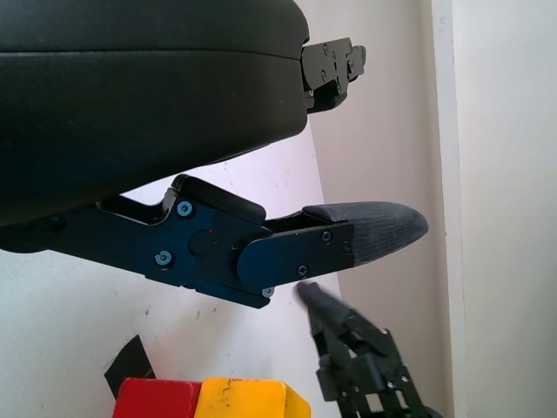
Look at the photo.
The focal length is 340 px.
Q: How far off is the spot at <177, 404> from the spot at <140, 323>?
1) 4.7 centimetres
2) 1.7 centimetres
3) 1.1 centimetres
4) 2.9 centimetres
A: 1
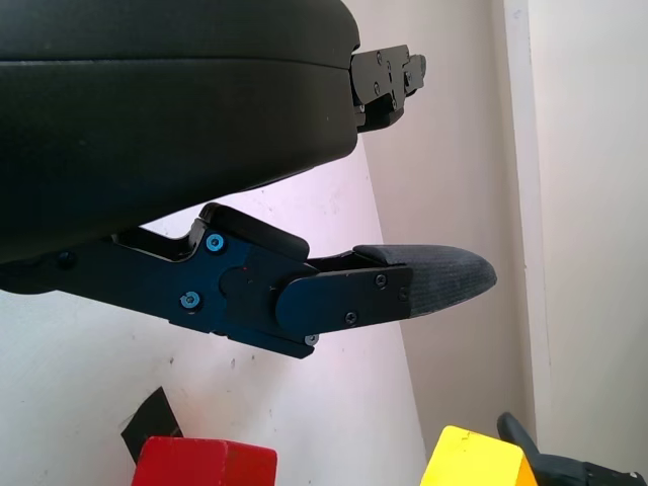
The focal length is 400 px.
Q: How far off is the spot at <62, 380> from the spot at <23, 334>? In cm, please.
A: 2.1 centimetres
